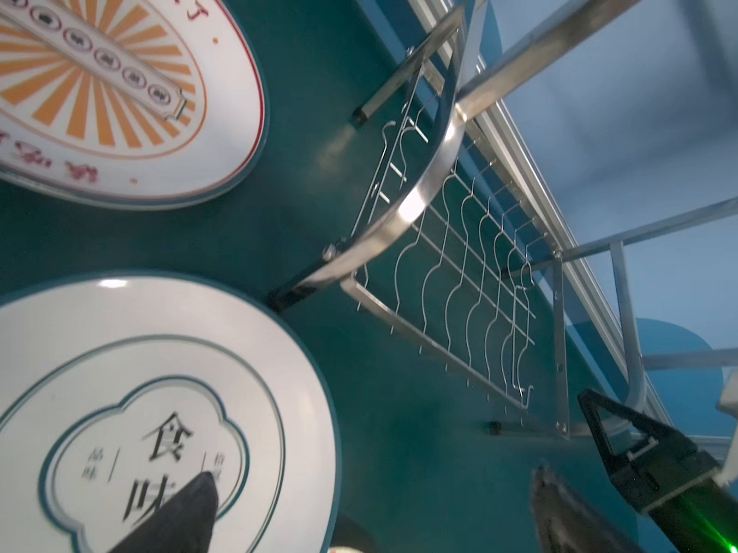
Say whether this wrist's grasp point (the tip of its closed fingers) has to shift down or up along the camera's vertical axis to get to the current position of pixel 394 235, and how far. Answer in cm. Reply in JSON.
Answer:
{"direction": "up", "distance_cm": 7.7}

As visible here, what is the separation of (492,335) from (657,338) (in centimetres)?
39.1

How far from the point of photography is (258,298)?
0.227 meters

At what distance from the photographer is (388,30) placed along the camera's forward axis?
0.423m

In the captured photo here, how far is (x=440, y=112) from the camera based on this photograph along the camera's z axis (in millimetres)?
172

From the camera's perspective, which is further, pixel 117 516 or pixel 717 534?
pixel 717 534

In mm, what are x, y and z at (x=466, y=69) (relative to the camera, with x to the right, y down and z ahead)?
(52, -102, 175)

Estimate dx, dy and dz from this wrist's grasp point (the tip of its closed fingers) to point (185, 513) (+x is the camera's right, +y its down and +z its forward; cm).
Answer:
(-4.7, -0.4, -1.6)

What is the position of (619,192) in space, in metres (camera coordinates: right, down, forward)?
(0.348, -0.106, 0.435)

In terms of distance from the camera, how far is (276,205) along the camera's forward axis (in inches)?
10.19

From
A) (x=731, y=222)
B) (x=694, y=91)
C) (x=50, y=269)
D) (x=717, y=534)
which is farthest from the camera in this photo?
(x=731, y=222)

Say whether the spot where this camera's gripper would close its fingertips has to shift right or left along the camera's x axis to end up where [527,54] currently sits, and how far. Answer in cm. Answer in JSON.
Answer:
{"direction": "right", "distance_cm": 6.9}

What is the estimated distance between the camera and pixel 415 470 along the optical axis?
0.899 ft

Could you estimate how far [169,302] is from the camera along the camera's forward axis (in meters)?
0.172

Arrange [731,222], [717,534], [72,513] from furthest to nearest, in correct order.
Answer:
[731,222] → [717,534] → [72,513]

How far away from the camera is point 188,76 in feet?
0.756

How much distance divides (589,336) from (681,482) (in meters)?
0.425

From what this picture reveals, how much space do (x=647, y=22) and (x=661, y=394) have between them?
0.652 metres

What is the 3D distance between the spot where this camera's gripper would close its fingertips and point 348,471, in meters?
0.168

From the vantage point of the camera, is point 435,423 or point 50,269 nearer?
point 50,269

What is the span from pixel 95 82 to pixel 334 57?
23.3 cm

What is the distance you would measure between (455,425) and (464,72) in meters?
0.297

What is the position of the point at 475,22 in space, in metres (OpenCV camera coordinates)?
(0.065, -0.142, 0.201)

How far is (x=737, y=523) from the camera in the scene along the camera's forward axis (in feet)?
0.627

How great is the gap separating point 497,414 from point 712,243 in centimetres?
38.2

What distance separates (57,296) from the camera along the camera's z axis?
0.479 feet

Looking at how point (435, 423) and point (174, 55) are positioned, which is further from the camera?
point (435, 423)
